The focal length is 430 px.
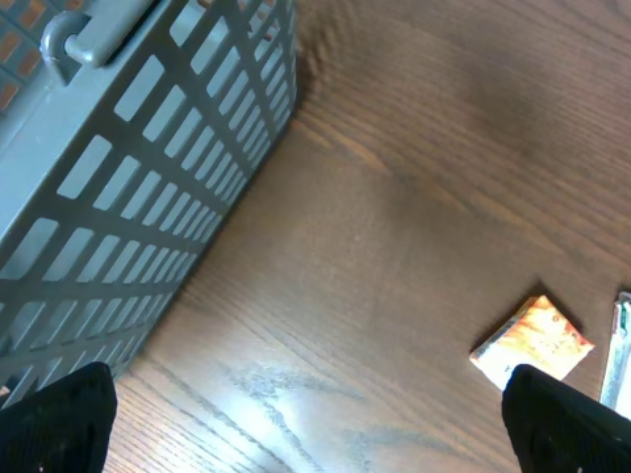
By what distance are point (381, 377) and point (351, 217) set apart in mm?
141

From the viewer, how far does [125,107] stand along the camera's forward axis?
161 mm

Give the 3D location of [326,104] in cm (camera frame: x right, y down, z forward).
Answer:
(1.0, -12.5, 40.5)

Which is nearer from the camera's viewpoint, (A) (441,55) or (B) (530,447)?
(B) (530,447)

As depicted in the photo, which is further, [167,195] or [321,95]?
[321,95]

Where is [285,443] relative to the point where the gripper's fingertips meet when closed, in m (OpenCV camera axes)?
(-0.022, 0.142, 0.265)

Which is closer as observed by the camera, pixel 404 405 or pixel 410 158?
pixel 404 405

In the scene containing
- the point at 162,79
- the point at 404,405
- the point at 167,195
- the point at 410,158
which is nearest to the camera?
the point at 162,79

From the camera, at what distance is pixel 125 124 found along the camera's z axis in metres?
0.163

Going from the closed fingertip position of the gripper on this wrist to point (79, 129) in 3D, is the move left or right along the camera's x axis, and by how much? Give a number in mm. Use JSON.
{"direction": "left", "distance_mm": 65}

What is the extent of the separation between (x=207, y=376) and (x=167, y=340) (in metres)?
0.049

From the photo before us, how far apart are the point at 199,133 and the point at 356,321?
21.7 cm

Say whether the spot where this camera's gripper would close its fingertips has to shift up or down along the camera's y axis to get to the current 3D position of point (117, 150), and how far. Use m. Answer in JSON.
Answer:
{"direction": "up", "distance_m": 0.068}

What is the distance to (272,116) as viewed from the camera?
1.075 feet

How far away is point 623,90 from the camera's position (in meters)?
0.381

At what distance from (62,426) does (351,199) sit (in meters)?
0.328

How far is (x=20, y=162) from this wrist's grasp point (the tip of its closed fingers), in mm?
101

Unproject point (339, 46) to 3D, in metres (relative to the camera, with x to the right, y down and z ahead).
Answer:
(0.023, -0.184, 0.413)

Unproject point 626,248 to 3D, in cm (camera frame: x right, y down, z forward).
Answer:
(26.0, 1.0, 35.9)

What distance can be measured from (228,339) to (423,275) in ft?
0.595

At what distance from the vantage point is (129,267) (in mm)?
243

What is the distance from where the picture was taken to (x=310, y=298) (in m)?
0.378

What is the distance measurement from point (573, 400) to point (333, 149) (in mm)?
341

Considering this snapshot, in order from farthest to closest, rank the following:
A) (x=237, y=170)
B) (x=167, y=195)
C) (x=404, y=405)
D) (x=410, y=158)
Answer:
(x=410, y=158), (x=404, y=405), (x=237, y=170), (x=167, y=195)

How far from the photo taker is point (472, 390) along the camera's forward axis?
0.353 m

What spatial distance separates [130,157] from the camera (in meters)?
0.178

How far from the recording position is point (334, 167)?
394 millimetres
